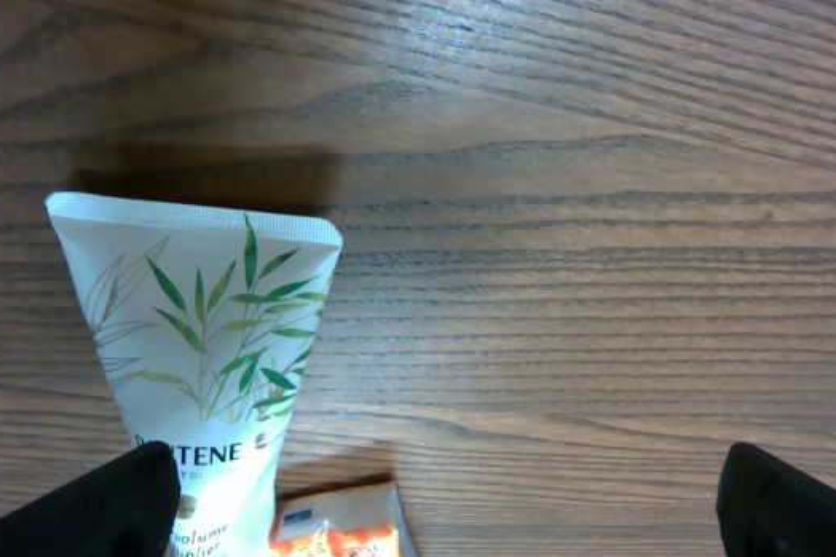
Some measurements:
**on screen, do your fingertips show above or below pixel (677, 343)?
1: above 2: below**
2

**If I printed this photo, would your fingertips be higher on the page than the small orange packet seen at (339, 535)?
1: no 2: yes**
2

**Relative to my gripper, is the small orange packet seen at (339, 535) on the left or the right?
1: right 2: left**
2

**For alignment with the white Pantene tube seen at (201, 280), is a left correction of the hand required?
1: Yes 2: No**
1

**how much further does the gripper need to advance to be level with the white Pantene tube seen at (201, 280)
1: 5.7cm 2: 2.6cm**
1

